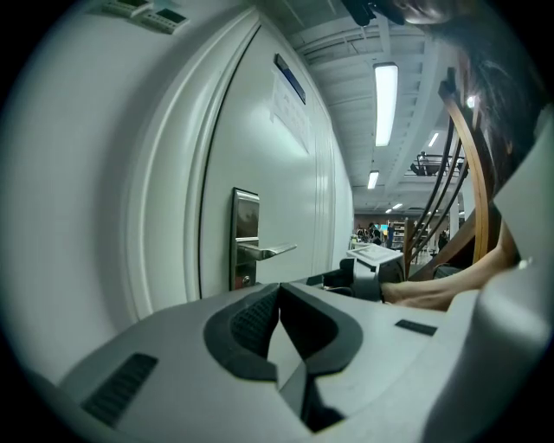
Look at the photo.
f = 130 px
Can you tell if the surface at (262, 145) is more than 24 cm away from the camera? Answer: Yes.
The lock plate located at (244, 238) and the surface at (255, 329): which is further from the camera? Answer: The lock plate located at (244, 238) sits farther back.
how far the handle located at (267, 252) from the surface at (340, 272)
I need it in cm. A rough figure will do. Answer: About 14 cm apart.
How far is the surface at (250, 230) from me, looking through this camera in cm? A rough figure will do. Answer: The surface at (250, 230) sits about 28 cm away.
